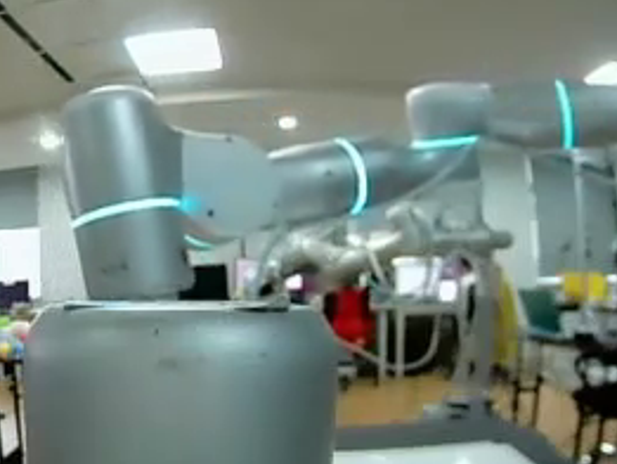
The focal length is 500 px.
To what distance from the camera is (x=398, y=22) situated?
3101 mm

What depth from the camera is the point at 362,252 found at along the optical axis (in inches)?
67.23

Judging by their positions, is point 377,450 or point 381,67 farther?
point 381,67

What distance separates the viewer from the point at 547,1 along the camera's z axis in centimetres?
269.4

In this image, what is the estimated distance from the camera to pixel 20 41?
2.648 metres

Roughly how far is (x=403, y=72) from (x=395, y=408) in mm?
2602

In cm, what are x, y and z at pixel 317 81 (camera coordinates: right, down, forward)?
(11.8, -125.0, 407.5)

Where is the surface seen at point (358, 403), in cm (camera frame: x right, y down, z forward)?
(42.3, 130.9, 374.2)

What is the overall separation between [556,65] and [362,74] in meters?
1.665

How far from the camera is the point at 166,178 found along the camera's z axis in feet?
1.370

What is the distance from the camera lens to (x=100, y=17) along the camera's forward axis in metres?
2.635

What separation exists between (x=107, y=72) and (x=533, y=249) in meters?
4.312

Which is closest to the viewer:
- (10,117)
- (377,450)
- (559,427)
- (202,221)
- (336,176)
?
(202,221)

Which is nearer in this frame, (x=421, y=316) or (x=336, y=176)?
(x=336, y=176)

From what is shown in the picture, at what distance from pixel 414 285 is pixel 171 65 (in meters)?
2.772

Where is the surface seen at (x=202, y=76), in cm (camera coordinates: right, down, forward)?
(-79.0, -124.1, 378.3)

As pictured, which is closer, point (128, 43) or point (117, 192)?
point (117, 192)

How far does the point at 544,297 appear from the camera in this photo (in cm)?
240.8

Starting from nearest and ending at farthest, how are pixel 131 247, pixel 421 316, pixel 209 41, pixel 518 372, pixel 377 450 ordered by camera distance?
pixel 131 247 < pixel 377 450 < pixel 518 372 < pixel 209 41 < pixel 421 316

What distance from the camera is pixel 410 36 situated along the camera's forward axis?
3.304 m

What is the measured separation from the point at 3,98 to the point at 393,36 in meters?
3.052

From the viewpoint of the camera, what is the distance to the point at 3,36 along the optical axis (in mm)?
2540

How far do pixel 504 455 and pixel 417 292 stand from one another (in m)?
3.681
